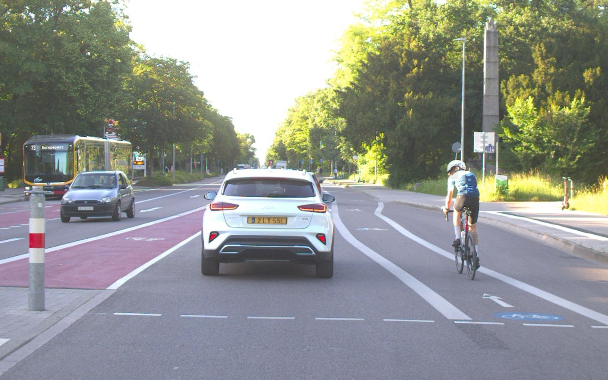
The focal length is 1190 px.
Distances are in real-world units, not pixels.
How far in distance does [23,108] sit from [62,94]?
126 inches

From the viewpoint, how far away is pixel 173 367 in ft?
29.8

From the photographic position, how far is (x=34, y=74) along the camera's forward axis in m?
74.9

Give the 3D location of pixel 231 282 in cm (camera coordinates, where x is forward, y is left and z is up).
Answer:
(1551, 95, -120)

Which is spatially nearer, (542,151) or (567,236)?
(567,236)

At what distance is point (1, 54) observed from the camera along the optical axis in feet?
245

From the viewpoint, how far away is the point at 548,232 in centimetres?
2777

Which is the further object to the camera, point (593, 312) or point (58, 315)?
point (593, 312)

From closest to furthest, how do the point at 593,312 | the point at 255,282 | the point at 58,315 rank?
the point at 58,315 → the point at 593,312 → the point at 255,282

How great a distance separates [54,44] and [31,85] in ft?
14.7

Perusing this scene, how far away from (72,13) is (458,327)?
2704 inches

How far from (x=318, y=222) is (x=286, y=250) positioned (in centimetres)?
54

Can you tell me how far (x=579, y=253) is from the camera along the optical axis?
76.8 feet

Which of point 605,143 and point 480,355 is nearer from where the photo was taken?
point 480,355

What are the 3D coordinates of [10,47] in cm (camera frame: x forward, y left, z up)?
(7167, 1772, 855)

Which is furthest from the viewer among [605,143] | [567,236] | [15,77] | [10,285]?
[605,143]

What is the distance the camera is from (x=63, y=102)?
79.8 meters

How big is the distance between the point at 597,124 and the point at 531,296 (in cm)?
6604

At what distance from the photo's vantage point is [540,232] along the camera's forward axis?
28599 mm

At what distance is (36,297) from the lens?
44.2 feet

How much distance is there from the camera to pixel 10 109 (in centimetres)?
7609

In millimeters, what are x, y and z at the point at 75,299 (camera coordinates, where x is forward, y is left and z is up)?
(13335, 2566, -1217)

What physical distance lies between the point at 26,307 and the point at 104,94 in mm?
66107
